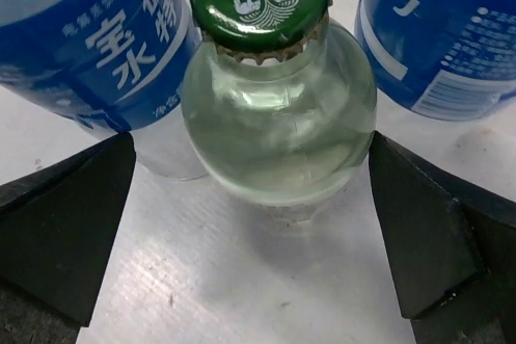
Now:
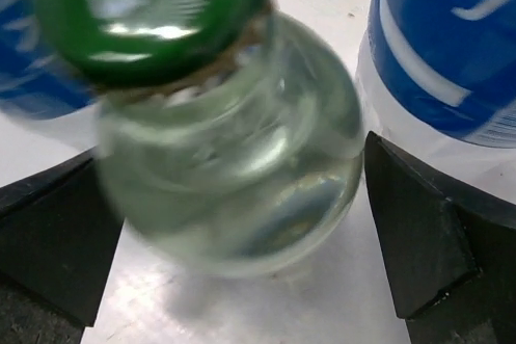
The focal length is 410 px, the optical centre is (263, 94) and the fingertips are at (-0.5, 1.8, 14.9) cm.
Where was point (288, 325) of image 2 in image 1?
[295, 279]
